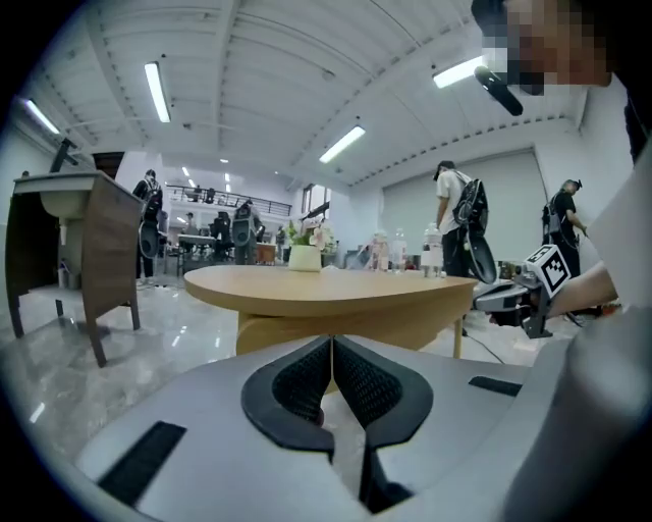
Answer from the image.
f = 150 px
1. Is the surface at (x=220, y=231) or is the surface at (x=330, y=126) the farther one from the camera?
The surface at (x=220, y=231).
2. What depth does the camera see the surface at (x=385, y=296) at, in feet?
0.5 ft.
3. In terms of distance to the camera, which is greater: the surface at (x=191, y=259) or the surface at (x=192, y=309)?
The surface at (x=191, y=259).
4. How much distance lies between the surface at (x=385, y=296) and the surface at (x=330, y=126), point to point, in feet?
10.4 ft.
